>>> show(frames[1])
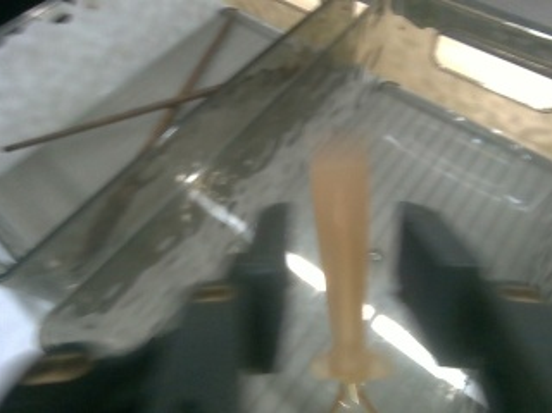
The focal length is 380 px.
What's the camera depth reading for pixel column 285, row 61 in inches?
8.5

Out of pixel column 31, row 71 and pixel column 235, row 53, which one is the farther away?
pixel column 235, row 53

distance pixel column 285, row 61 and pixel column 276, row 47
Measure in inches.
0.4

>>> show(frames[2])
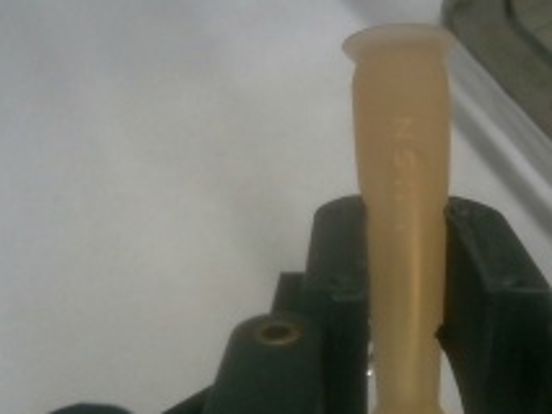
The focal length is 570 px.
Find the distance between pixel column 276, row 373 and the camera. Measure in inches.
2.4

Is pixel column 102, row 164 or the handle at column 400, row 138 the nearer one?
handle at column 400, row 138

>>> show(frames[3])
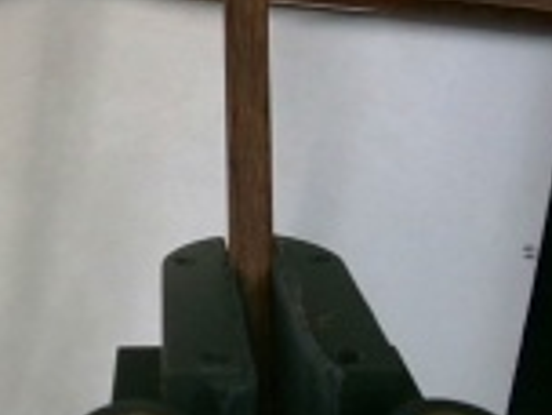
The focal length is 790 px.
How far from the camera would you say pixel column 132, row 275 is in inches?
6.2

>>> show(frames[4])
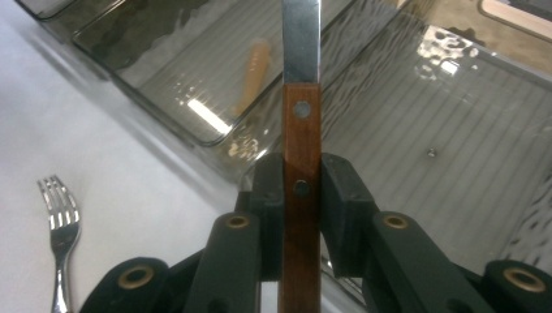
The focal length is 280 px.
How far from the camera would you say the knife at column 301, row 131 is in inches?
3.4

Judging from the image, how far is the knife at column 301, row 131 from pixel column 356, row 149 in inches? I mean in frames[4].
6.3

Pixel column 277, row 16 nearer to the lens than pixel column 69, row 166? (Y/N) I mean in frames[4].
N

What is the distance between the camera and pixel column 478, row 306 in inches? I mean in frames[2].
2.8

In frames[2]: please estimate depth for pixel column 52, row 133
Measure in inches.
8.4

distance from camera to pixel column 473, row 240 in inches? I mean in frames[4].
7.9

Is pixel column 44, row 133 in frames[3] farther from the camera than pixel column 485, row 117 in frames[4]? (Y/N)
N

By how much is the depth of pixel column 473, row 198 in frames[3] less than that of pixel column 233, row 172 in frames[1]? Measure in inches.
2.5

